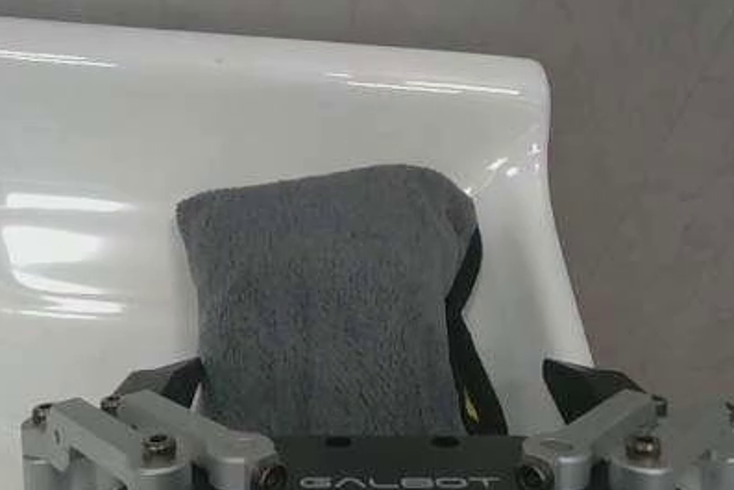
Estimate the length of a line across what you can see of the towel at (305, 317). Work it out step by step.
Physical span ≈ 9.2 cm
Endpoints: (199, 332), (470, 295)
Apparent span = sqrt((470 - 199)^2 + (332 - 295)^2) = 274 px
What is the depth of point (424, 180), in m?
0.248
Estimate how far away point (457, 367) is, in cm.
21.6
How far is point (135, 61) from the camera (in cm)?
26.2
